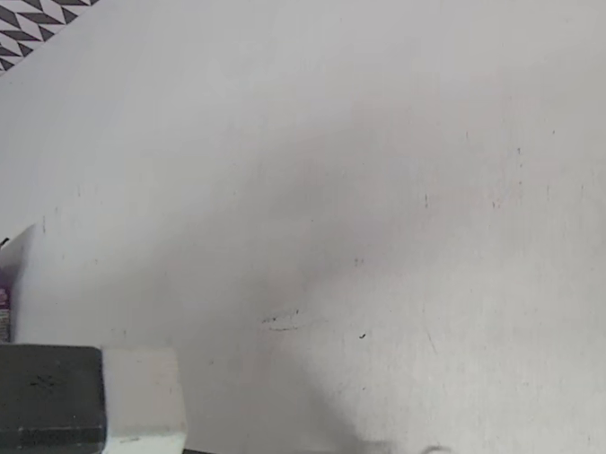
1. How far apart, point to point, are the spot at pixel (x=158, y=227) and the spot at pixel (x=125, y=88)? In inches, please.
Best guess: 5 inches.
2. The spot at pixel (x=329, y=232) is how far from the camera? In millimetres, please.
Roughly 302 millimetres.
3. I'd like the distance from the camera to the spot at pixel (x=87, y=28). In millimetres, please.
Roughly 592 millimetres.
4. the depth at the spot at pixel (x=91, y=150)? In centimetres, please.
Looks like 52 centimetres.
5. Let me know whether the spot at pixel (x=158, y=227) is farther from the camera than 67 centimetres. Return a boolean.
false
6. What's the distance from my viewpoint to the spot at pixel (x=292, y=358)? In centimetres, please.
30 centimetres.
